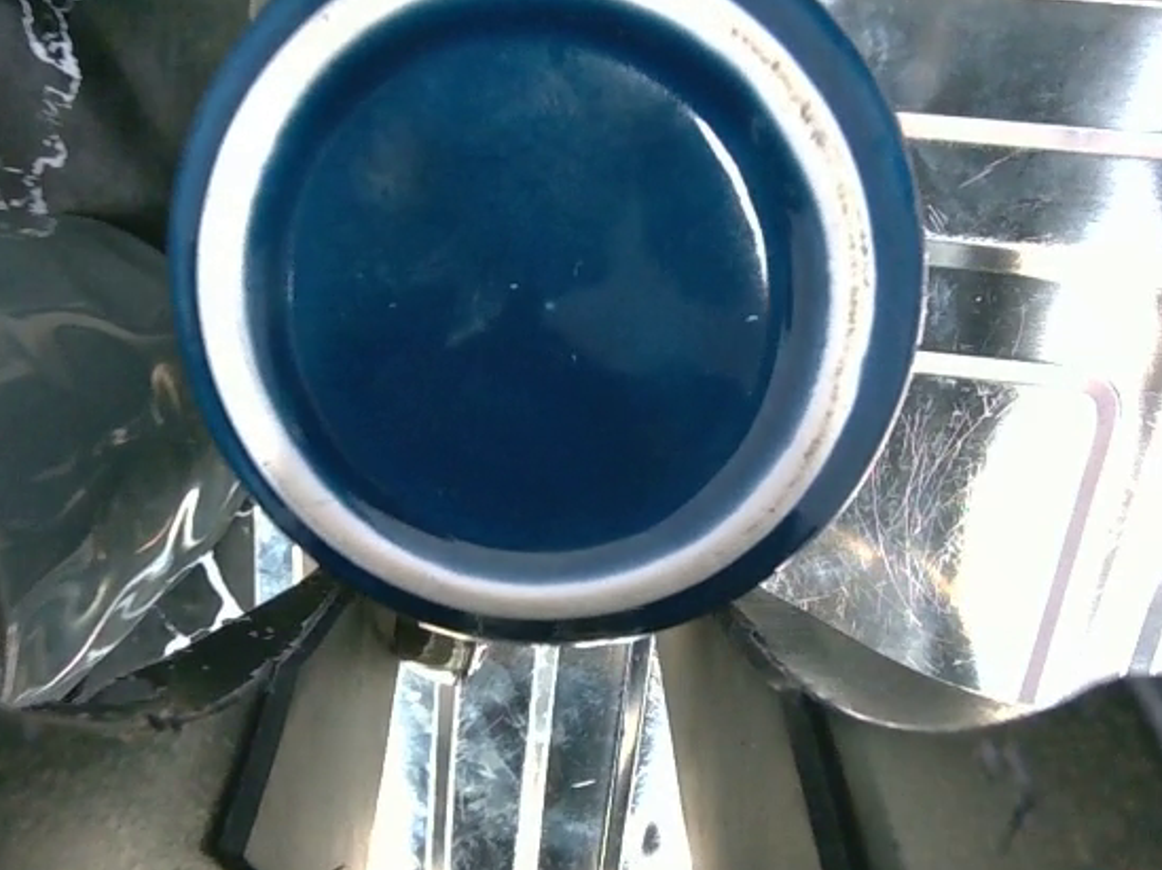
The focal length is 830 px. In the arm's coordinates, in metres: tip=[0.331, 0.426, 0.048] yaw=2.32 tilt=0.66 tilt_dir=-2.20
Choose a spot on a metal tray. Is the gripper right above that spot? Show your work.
Metal tray: at (1059, 339)
Going straight down, the gripper lands at: (551, 487)
Error right in the image ≈ 0.101 m
Error up in the image ≈ 0.033 m
Image right, in the arm's axes = (cos(yaw), sin(yaw)) = (cos(2.32), sin(2.32)) = (-0.681, 0.732)
Image up, in the arm's axes = (-sin(yaw), cos(yaw)) = (-0.732, -0.681)
Move = error right · image right + error up · image up = 0.101 · (-0.681, 0.732) + 0.033 · (-0.732, -0.681) = (-0.093, 0.051) m
Goal = tip + move = (0.331, 0.426) + (-0.093, 0.051) = (0.238, 0.477) m
Distance to move = √((-0.093)² + 0.051²) = 0.106 m
Lined up (within 0.02 m)? 0.106 ≥ 0.02, so no
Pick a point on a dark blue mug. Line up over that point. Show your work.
Dark blue mug: at (530, 255)
Going straight down, the gripper lands at: (551, 487)
Error right in the image ≈ 0.009 m (measured parallel to the ground, though from here the point appears left of the landing spot)
Error up in the image ≈ 0.051 m
Image right, in the arm's axes = (cos(yaw), sin(yaw)) = (cos(2.32), sin(2.32)) = (-0.681, 0.732)
Image up, in the arm's axes = (-sin(yaw), cos(yaw)) = (-0.732, -0.681)
Move = error right · image right + error up · image up = 0.009 · (-0.681, 0.732) + 0.051 · (-0.732, -0.681) = (-0.043, -0.028) m
Goal = tip + move = (0.331, 0.426) + (-0.043, -0.028) = (0.288, 0.398) m
Distance to move = √((-0.043)² + (-0.028)²) = 0.051 m
Lined up before moving (within 0.02 m)? 0.051 ≥ 0.02, so no
